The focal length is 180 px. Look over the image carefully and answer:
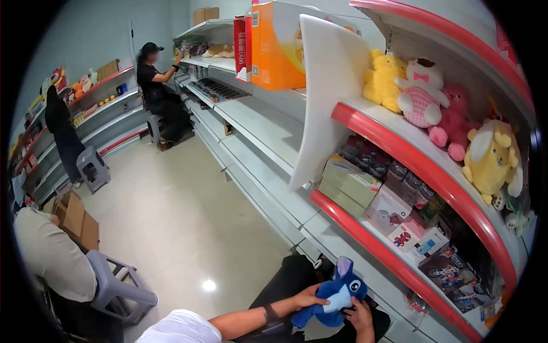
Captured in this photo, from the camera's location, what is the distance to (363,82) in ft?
1.437

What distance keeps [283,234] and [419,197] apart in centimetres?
85.3

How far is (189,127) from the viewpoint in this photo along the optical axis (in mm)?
2029

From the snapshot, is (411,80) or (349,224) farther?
(349,224)

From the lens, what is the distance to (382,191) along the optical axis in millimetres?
434

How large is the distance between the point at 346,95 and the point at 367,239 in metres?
0.453

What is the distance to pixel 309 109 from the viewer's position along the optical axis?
35.2 centimetres

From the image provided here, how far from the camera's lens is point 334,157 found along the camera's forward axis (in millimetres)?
535

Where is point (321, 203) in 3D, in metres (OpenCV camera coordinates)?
(0.167, 0.115, 0.605)

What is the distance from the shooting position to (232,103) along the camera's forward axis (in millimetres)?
1098

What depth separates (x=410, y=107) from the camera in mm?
339

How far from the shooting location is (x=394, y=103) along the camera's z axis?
381mm

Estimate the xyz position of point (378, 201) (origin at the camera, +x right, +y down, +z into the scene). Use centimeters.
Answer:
(30.9, 9.1, 45.1)

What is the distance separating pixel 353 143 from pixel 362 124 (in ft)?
0.583

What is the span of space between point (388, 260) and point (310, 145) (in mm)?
457

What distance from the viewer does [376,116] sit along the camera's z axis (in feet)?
1.115

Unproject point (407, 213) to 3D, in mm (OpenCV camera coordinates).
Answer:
(377, 119, 381)

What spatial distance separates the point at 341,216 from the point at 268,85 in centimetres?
47.4

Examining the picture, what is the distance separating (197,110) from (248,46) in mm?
1512

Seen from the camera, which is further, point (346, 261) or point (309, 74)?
point (346, 261)
